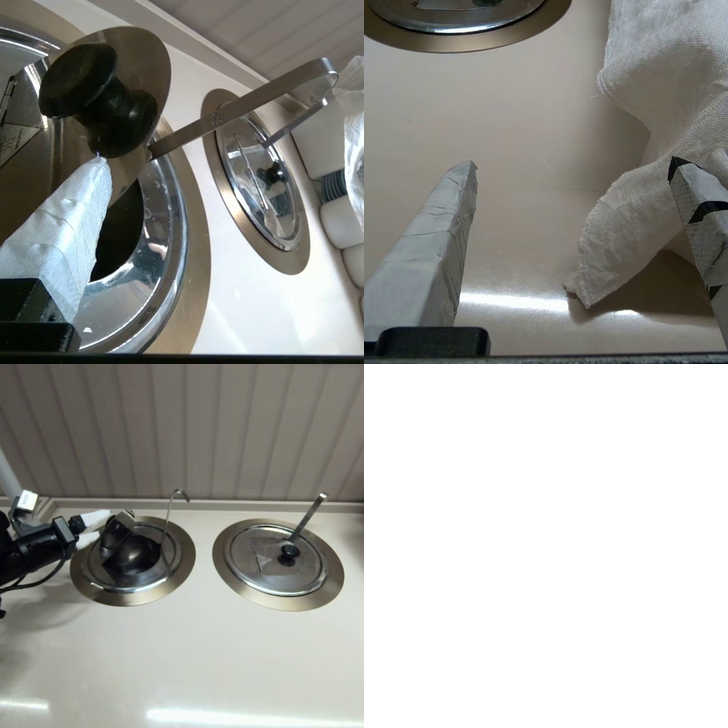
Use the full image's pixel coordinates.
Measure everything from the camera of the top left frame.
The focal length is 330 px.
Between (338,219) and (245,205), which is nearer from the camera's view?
(245,205)

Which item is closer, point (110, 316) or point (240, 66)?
point (110, 316)

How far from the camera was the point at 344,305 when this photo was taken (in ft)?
1.908

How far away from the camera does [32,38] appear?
0.245 m

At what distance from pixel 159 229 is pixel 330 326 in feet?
1.230

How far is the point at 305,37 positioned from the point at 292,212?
33.1 centimetres

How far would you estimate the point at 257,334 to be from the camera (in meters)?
0.334

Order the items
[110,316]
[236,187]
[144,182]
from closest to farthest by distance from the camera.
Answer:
[110,316]
[144,182]
[236,187]

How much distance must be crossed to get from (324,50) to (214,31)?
302 millimetres

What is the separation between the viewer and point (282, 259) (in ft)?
1.503

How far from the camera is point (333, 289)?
0.566m

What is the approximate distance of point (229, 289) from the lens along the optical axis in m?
0.331

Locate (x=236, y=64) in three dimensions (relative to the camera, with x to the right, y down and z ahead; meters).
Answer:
(0.096, -0.207, 0.572)

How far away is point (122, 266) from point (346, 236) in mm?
589

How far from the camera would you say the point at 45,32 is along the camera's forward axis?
258mm

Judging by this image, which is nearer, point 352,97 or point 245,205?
point 245,205

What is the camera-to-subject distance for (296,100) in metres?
0.872

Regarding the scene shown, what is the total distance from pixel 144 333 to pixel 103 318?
3.4 centimetres

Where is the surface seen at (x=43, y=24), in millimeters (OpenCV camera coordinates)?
(-105, -121, 260)

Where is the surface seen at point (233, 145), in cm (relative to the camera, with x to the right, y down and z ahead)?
(7.6, -5.3, 47.2)

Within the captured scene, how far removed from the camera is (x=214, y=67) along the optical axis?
1.806 feet

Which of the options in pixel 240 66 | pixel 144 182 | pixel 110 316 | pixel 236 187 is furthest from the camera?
pixel 240 66

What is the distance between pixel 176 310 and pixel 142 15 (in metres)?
0.317
